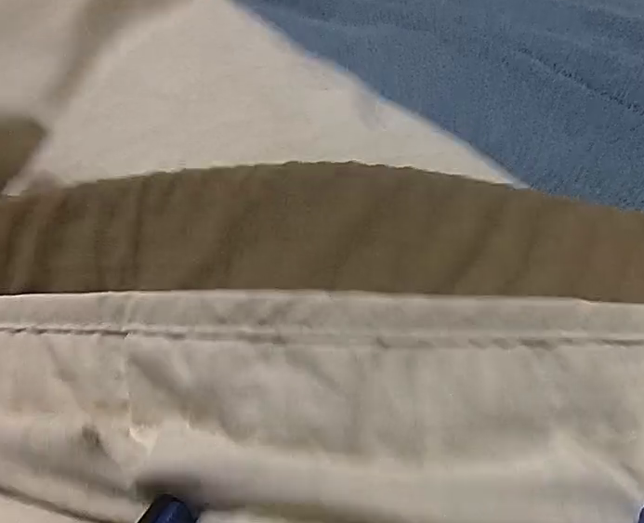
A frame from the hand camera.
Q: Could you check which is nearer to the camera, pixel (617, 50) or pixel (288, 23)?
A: Pixel (617, 50) is closest.
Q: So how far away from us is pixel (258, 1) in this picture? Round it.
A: Roughly 42 centimetres.
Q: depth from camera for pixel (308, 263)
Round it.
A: 12 centimetres, roughly.
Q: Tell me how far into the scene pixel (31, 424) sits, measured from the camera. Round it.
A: That's 12 centimetres.
